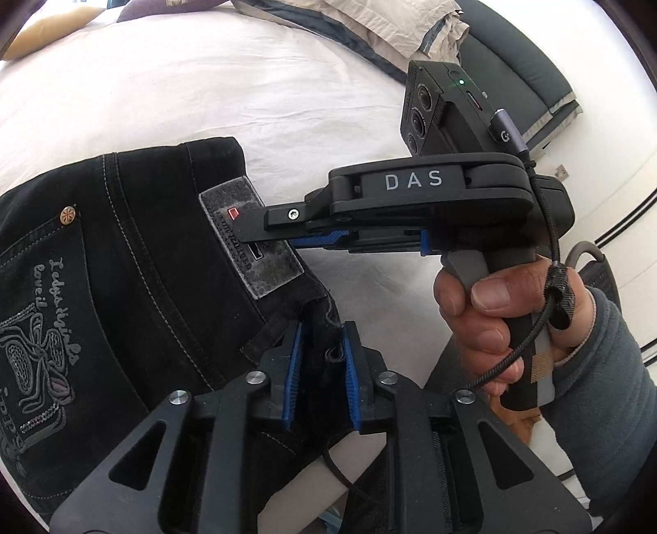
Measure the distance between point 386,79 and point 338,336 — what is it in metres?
0.84

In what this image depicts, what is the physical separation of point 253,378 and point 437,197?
8.7cm

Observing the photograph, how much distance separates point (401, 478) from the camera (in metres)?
0.04

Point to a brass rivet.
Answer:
[68,215]

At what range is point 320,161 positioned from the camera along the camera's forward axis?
27.7cm

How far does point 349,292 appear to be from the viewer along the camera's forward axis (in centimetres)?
21.3

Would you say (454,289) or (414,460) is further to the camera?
(454,289)

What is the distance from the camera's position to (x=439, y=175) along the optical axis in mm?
81

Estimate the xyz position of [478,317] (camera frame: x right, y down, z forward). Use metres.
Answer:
(0.077, 0.025, 0.107)

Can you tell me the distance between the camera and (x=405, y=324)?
0.22 meters

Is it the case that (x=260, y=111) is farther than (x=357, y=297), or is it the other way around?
(x=260, y=111)

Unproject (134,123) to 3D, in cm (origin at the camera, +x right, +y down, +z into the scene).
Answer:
(-20.7, -15.9, 19.2)

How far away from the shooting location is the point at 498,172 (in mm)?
73

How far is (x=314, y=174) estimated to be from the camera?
261 millimetres

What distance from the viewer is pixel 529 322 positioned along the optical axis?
93 mm

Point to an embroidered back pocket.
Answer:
(37, 311)

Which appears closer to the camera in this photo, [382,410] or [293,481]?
[382,410]

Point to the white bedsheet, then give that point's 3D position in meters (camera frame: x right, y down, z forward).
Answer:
[205, 90], at (-0.159, -0.240, 0.260)

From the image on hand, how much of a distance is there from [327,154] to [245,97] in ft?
0.48

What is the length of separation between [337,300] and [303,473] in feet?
0.45
